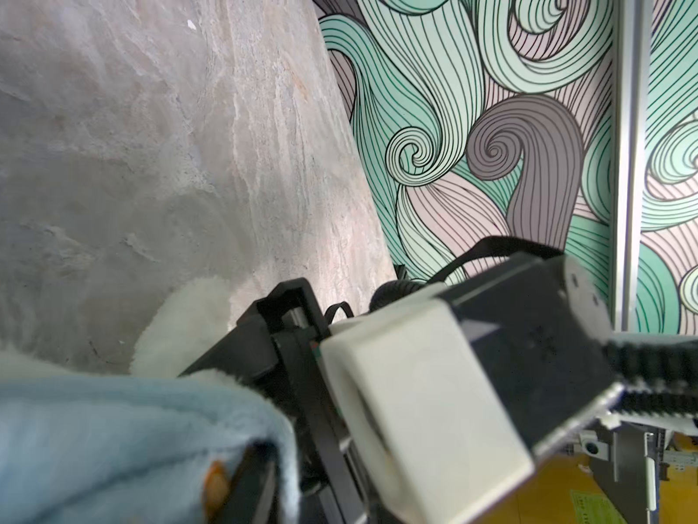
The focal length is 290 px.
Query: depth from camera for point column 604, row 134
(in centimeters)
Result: 53.8
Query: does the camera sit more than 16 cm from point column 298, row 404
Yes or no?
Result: No
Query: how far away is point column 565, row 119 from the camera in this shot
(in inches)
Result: 21.3
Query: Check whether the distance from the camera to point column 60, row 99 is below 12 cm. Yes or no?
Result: No
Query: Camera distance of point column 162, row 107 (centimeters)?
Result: 21.3
